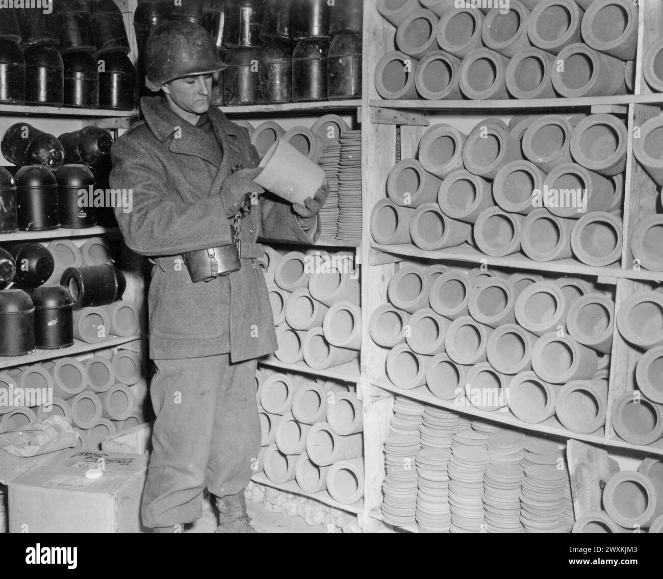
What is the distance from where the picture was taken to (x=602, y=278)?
2.92m

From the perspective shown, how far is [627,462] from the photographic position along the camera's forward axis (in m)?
3.44

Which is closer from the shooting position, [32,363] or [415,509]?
[415,509]

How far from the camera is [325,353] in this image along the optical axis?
3734 mm

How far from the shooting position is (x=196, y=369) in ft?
10.3

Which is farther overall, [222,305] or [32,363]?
[32,363]

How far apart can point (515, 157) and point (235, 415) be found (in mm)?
1784

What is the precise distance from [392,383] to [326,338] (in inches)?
16.3

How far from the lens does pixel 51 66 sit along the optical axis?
3840 mm

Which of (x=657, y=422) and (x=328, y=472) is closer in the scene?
(x=657, y=422)

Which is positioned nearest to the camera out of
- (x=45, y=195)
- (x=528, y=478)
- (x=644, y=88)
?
(x=644, y=88)

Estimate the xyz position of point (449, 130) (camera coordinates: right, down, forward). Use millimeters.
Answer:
(566, -760, 3350)

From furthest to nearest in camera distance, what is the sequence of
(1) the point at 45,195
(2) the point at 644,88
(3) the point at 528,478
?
(1) the point at 45,195 → (3) the point at 528,478 → (2) the point at 644,88

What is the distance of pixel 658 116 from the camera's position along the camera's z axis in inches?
106

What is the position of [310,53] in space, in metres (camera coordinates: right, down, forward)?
(-0.11, -1.22, 3.60)

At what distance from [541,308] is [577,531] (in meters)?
0.99

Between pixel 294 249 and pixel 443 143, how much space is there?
3.77 feet

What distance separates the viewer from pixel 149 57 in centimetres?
300

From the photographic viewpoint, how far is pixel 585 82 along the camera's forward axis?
118 inches

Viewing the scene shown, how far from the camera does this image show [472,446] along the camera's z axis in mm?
3404

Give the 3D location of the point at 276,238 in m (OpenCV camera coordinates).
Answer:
(-0.27, -0.25, 3.44)

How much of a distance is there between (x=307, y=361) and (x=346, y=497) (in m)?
0.74

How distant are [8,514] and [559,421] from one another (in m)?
2.69
